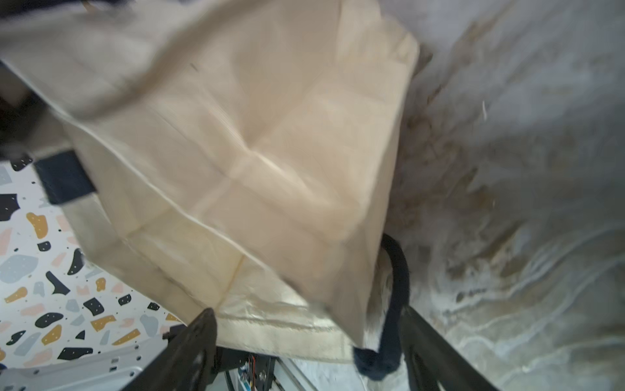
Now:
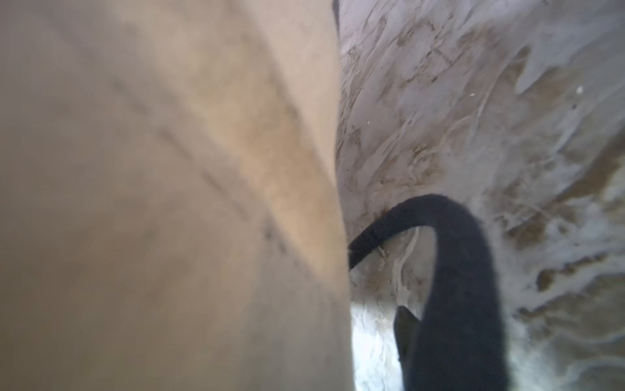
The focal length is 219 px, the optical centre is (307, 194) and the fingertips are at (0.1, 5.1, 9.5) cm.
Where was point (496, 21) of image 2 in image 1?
[464, 144]
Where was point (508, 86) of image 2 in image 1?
[463, 186]
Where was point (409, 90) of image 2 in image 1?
[409, 162]
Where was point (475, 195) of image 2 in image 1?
[436, 244]
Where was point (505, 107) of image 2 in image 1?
[460, 198]
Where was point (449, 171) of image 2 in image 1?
[424, 224]
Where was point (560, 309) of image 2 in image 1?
[463, 312]
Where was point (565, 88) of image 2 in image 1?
[488, 199]
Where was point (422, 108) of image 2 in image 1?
[415, 178]
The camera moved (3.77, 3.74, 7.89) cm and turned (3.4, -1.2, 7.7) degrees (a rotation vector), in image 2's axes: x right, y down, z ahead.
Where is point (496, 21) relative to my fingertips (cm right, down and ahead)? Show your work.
Same point in image 1: (464, 144)
Lens distortion: small
Without the rotation = (464, 144) rotated by (-3.4, 1.2, -7.7) degrees = (461, 136)
Parallax in y = 136 - 21 = 115 px
Pixels from centre = 136 - 194 = -58 px
Depth = (focal length * move down - pixels from centre * move ahead) / parallax = (219 * 3.74 - (-58) * 7.89) / 115 = (819.06 - (-457.62)) / 115 = 1276.68 / 115 = 11.1 cm
Right of the camera ~ 9.6 cm
Down from the camera ~ -8.2 cm
From the fingertips = (right, down, depth) - fingertips = (9.6, -8.2, 11.1) - (0.1, 5.1, 9.5) = (9.5, -13.3, 1.6) cm
Would closing now pinch that exact spot? no
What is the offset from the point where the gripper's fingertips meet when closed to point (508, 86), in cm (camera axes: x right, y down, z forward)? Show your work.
Same point in image 1: (463, 186)
Lens distortion: small
Without the rotation = (463, 186) rotated by (-3.4, 1.2, -7.7) degrees = (468, 178)
Parallax in y = 178 - 86 = 92 px
Pixels from centre = 178 - 194 = -16 px
Depth = (focal length * move down - pixels from centre * move ahead) / parallax = (219 * 3.74 - (-16) * 7.89) / 92 = (819.06 - (-126.24)) / 92 = 945.3 / 92 = 10.3 cm
Right of the camera ~ 9.5 cm
Down from the camera ~ -4.7 cm
From the fingertips = (right, down, depth) - fingertips = (9.5, -4.7, 10.3) - (0.1, 5.1, 9.5) = (9.4, -9.8, 0.8) cm
Would closing now pinch that exact spot? no
